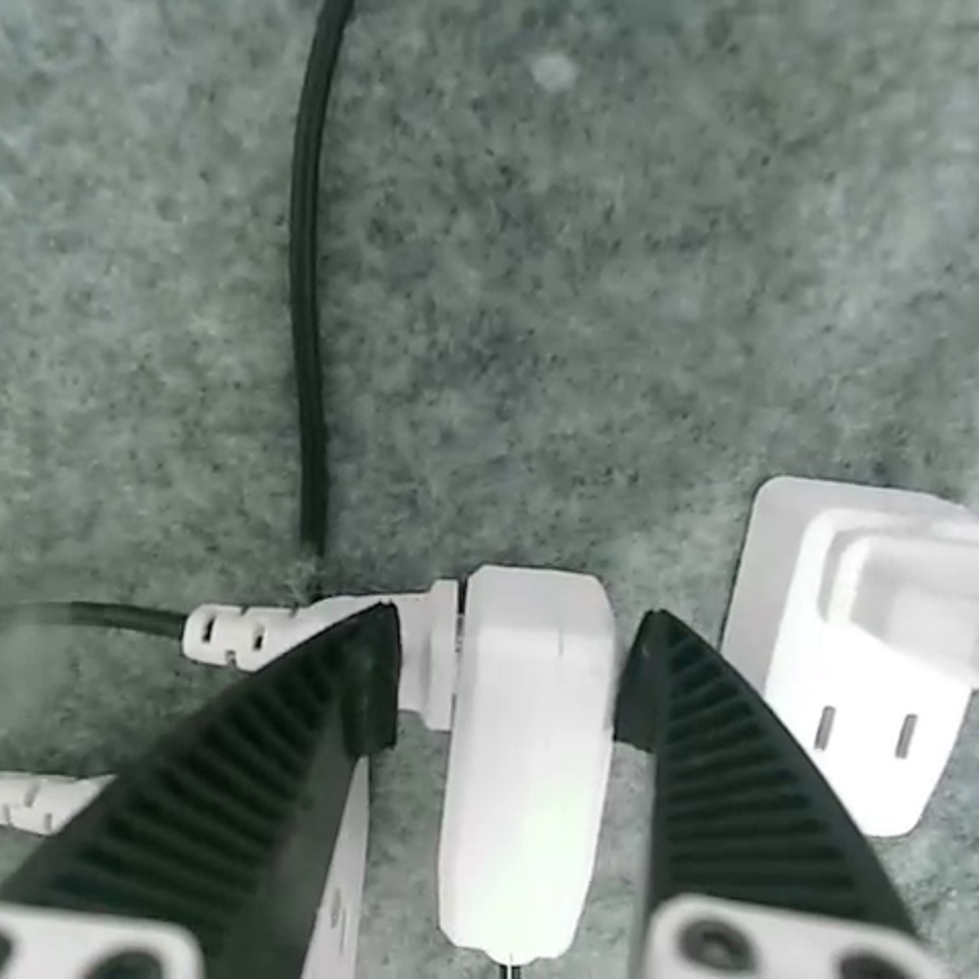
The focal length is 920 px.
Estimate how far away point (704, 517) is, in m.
0.136
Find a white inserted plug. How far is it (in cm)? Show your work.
Position in the image: (882, 606)
Edge pixels: (792, 480), (957, 735)
Apparent size = √((957 − 792)² + (735 − 480)²) = 304 px
Actual size ≈ 4.1 cm
Distance from the camera = focal length × actual size ÷ apparent size = 920 × 4.1 ÷ 304 = 12.4 cm
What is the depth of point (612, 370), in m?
0.128
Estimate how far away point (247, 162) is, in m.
0.117
